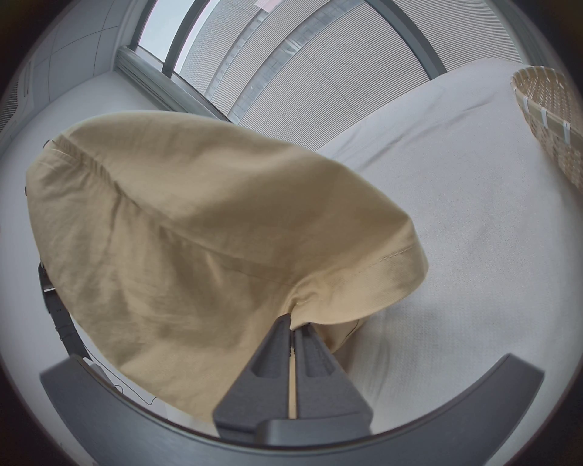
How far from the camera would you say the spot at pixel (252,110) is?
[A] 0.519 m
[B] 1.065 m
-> [B]
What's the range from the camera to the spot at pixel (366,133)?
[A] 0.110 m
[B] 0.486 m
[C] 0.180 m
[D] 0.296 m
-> [B]
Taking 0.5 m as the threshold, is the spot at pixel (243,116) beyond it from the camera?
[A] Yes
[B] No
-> [A]
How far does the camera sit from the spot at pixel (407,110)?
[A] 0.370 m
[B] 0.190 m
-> [A]
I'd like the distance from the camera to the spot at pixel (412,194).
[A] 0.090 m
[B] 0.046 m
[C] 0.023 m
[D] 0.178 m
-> [D]
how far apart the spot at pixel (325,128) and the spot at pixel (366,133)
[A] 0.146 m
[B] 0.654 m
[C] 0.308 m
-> [B]
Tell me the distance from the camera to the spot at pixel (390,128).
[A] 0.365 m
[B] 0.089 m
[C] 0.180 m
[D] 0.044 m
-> [A]
